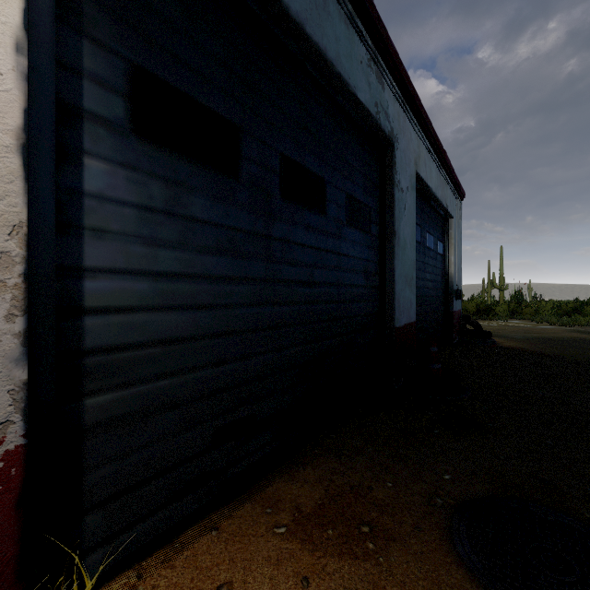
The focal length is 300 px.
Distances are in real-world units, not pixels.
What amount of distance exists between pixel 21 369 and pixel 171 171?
1.08 metres

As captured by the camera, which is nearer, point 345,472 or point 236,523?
point 236,523

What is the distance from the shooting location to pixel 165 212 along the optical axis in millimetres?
1492

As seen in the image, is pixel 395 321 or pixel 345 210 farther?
pixel 395 321

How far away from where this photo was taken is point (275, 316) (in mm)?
2176

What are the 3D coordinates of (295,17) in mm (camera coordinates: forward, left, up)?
(2094, -3, 1966)

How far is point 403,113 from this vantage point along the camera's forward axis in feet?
13.5

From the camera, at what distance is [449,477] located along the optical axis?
206 cm

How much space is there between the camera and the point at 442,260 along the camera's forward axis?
7.28m

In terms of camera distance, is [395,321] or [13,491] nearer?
[13,491]

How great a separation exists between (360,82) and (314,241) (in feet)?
5.88

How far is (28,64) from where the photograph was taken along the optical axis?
1.03 metres

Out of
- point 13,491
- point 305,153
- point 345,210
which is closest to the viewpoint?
point 13,491

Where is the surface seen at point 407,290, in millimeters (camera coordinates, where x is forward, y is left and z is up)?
(4270, -1621, 60)

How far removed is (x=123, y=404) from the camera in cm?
133

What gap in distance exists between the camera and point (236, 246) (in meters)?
1.87

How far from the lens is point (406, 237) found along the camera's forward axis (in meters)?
4.23

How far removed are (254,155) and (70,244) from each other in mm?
1281

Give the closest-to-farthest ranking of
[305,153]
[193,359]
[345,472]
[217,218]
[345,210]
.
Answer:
[193,359], [217,218], [345,472], [305,153], [345,210]

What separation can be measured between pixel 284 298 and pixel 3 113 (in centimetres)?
169

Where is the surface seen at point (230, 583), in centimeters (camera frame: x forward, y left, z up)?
(131, 29, -128)

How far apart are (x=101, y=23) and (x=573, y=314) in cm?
3096

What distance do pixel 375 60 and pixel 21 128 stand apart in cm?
355
